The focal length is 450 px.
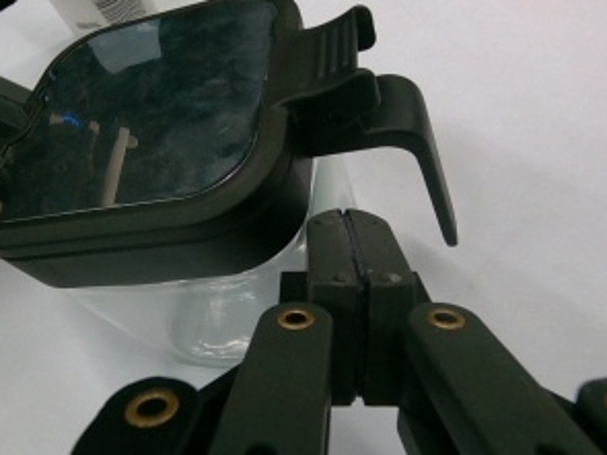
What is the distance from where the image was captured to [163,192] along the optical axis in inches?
3.27

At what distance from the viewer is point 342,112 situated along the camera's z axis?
0.087 m

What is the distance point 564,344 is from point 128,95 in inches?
5.32

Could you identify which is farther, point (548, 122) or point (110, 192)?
point (548, 122)

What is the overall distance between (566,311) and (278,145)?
0.106 metres

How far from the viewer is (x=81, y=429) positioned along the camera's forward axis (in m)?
0.153

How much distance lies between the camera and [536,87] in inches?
7.30

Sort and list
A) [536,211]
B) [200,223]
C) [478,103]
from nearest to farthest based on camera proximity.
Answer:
[200,223]
[536,211]
[478,103]

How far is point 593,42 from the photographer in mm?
192

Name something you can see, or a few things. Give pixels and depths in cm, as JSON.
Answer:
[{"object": "lid", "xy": [151, 110], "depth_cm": 9.8}]

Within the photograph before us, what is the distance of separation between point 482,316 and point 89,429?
0.119 metres

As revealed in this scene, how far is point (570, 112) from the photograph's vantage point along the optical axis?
17.3 centimetres

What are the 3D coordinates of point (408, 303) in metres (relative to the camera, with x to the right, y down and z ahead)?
(0.018, 0.013, 0.075)

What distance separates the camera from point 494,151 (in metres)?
0.173

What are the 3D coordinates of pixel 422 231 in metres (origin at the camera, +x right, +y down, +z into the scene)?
(0.043, 0.001, 0.161)

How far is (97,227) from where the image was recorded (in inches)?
3.33

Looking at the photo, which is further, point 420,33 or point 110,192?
point 420,33

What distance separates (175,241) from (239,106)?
30mm
